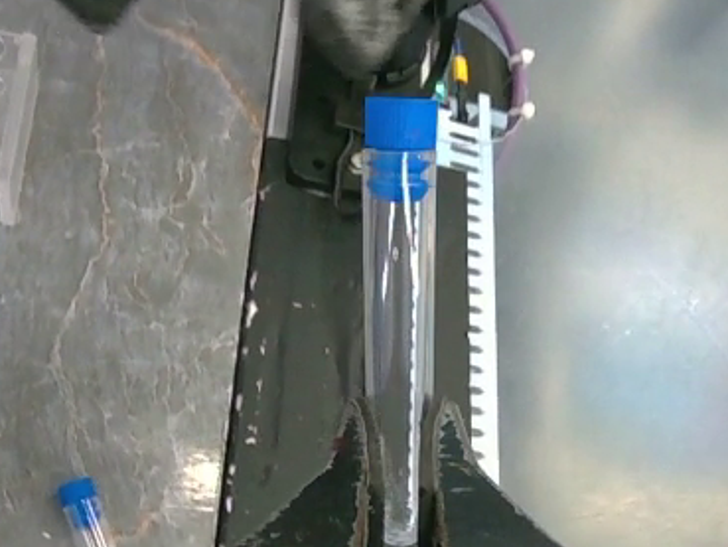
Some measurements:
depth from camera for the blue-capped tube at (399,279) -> 0.140 metres
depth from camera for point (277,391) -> 0.347 metres
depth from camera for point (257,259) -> 0.372 metres
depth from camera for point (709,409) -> 0.423 metres
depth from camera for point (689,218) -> 0.482 metres
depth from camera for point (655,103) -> 0.518 metres
